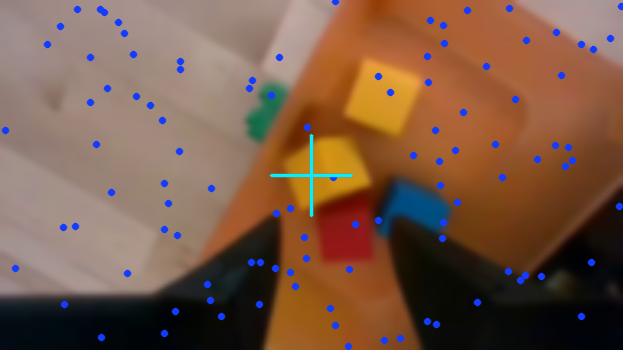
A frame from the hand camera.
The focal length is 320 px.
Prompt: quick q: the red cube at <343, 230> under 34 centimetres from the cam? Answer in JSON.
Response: {"value": true}

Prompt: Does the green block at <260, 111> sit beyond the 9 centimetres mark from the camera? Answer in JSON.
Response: {"value": true}

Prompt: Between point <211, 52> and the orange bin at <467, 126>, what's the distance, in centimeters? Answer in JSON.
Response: {"value_cm": 16.0}

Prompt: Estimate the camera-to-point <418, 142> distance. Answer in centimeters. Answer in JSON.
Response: {"value_cm": 19.1}

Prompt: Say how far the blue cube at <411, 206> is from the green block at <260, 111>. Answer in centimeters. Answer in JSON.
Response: {"value_cm": 9.6}

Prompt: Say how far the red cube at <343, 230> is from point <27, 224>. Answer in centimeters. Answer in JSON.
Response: {"value_cm": 25.7}

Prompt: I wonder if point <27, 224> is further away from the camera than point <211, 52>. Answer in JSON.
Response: {"value": true}

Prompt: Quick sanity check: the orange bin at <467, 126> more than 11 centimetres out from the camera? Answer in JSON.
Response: {"value": true}

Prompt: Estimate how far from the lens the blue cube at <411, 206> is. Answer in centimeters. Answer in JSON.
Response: {"value_cm": 17.1}

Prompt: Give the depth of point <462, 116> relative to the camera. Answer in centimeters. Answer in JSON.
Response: {"value_cm": 18.4}

